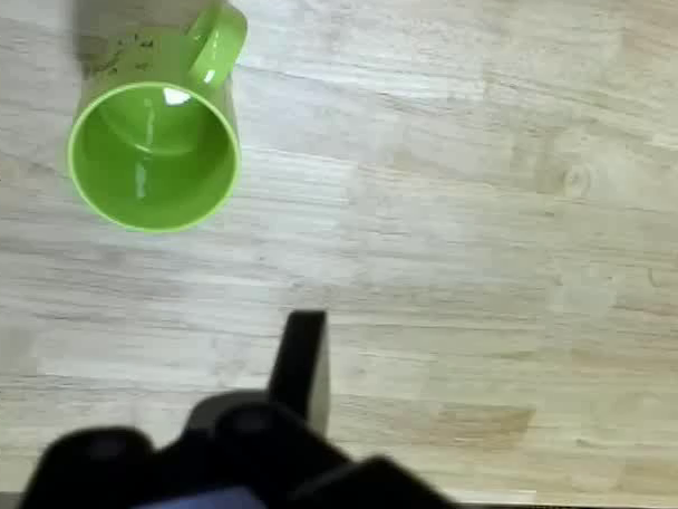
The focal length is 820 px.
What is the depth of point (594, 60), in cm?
54.7
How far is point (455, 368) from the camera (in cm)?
67.1
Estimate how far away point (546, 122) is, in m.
0.564
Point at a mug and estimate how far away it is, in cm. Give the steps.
Position in the image: (153, 144)
Endpoints: (149, 231), (161, 27)
Size in the image = sqrt((161 - 149)**2 + (231 - 27)**2) = 204 px
Actual size ~ 11.5 cm
Distance = focal length * actual size / size in the image = 820 * 11.5 / 204 = 46.2 cm
